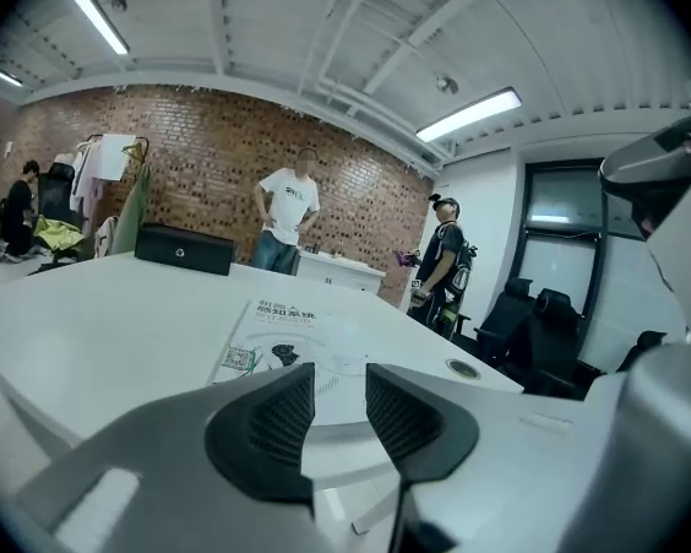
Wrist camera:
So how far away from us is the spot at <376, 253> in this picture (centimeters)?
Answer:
approximately 249.7 centimeters
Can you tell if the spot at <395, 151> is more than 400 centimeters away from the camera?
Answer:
no
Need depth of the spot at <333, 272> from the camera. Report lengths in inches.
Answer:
approximately 72.9 inches
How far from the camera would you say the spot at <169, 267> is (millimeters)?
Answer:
approximately 304 millimeters
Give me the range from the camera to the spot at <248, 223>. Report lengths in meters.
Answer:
approximately 1.843 meters
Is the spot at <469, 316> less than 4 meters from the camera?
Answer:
yes
